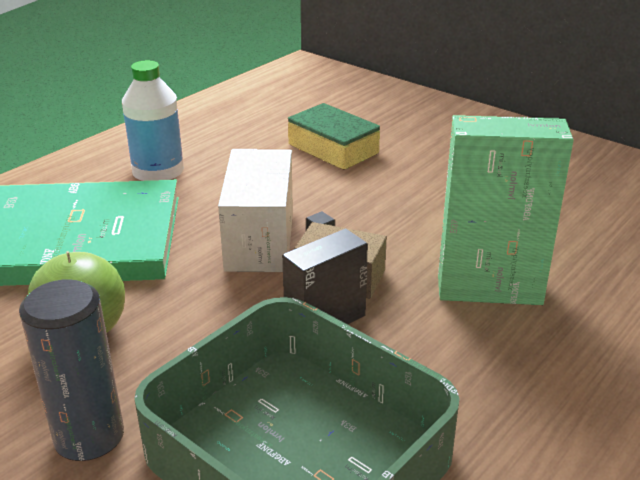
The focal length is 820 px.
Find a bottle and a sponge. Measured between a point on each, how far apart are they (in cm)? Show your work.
Bottle: at (152, 125), depth ≈ 92.7 cm
Sponge: at (334, 135), depth ≈ 98.2 cm
Difference in the image plane ≈ 20.8 cm
Depth difference = 98.2 - 92.7 = 5.5 cm
Total distance = sqrt(difference in the image plane^2 + depth difference^2) = sqrt(20.8^2 + 5.5^2) = 21.5 cm
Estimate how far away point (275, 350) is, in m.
0.70
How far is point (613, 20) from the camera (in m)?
1.00
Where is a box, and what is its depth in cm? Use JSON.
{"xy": [329, 275], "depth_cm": 69.5}
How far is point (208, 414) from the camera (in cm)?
64.4
